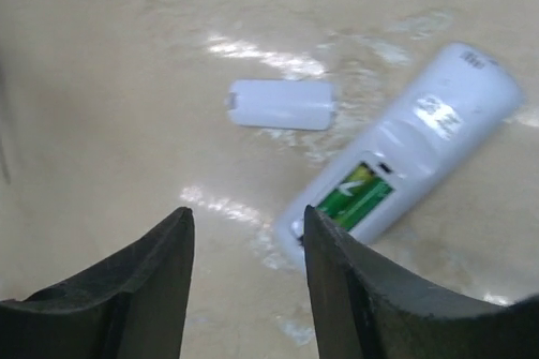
Looking through the wrist camera, on which side of the gripper would you find the remote control: right or left?
Right

If you covered the half of the photo that doesn't show the green batteries, which half would stay visible, left or right?
Right

